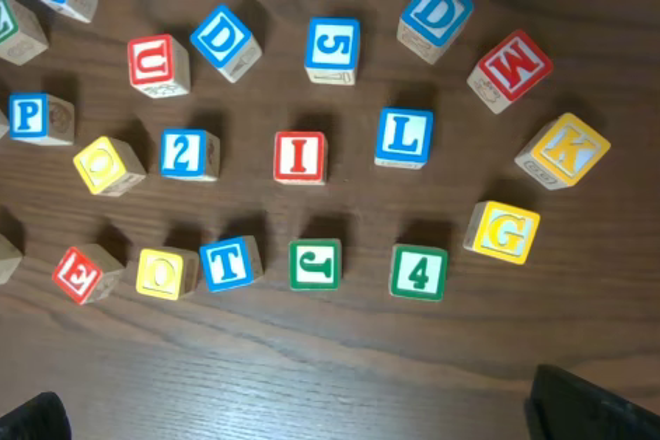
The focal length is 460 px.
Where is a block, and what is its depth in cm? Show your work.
Position in the image: (503, 224)
Endpoints: (493, 257), (509, 205)
Size in the image = √((509 − 493)² + (257 − 205)²) = 54 px
Actual size ≈ 3.1 cm
Depth = focal length × actual size / size in the image = 460 × 3.1 / 54 = 26.4 cm
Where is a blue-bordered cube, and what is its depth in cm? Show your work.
Position in the image: (407, 124)
Endpoints: (401, 167), (408, 110)
Size in the image = √((408 − 401)² + (167 − 110)²) = 57 px
Actual size ≈ 3.3 cm
Depth = focal length × actual size / size in the image = 460 × 3.3 / 57 = 26.6 cm
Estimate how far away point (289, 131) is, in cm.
30.8
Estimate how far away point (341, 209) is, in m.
0.304
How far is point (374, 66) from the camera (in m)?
0.295
